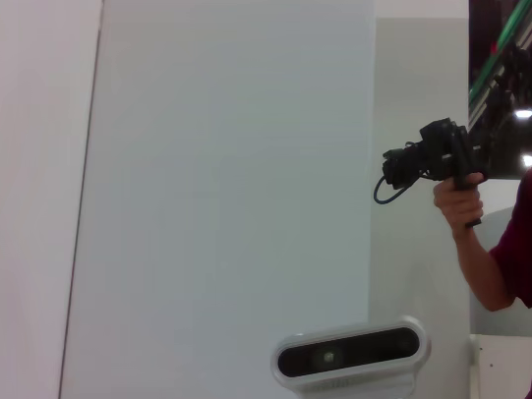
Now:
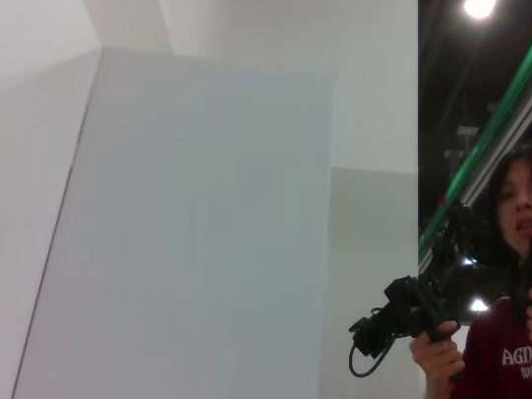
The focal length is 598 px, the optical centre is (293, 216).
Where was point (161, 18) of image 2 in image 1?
out of view
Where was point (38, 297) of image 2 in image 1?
[85, 167]
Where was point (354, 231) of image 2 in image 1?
[400, 86]
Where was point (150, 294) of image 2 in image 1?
[194, 160]
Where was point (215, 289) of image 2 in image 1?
[259, 152]
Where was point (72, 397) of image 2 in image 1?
[130, 261]
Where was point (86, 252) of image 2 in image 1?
[125, 119]
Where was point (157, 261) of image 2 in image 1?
[198, 126]
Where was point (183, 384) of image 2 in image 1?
[235, 246]
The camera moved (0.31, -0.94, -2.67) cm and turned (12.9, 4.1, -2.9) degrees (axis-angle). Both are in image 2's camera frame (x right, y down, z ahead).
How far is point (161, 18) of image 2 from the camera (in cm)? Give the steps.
Match in image 1: out of view, so can't triangulate
Depth ≈ 158.3 cm
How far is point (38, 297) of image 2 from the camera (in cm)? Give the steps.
Match in image 1: (85, 167)
Lens distortion: small
With the camera's turn undone = (85, 167) rotated by (-12.9, -4.1, 2.9) degrees = (34, 291)
Shift in y = 291 - 297 = -6 px, too small to triangulate
Depth ≈ 80.0 cm
